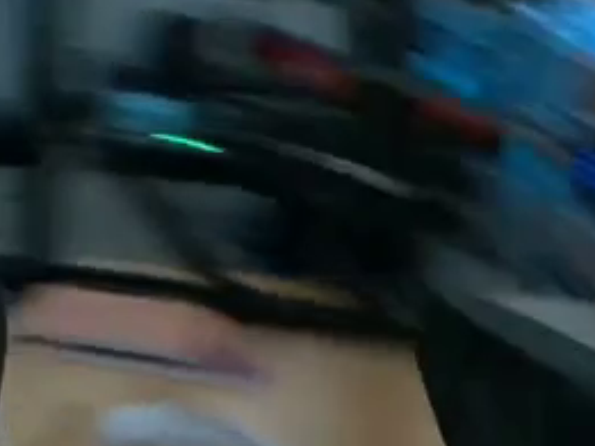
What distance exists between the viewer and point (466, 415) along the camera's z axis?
99 mm

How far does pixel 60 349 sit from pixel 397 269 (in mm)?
356

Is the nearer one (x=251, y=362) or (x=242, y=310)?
(x=251, y=362)

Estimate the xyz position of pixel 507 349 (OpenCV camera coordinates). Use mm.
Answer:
(22, 14, 90)

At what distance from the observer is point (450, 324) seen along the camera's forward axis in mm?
102

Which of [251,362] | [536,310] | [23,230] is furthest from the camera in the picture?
[536,310]

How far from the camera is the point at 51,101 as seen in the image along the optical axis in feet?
2.477

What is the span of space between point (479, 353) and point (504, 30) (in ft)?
8.723

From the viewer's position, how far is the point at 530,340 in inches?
3.59

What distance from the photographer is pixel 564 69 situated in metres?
2.625

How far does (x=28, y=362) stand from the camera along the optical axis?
59.0 centimetres

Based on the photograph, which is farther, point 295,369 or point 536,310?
point 536,310

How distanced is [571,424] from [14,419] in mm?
495

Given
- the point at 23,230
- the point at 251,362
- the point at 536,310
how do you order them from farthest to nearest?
the point at 536,310 > the point at 23,230 > the point at 251,362

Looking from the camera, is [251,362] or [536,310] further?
[536,310]

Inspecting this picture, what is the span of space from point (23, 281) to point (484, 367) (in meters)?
0.708

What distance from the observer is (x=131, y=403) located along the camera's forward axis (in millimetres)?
552

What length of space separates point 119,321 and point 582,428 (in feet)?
2.052

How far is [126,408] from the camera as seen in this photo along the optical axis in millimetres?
541

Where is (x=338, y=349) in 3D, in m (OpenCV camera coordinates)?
(0.034, 0.116, 0.718)

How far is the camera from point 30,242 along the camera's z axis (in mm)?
762

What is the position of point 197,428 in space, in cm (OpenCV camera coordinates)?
(-7.1, 14.4, 52.6)

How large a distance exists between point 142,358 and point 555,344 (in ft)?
1.856
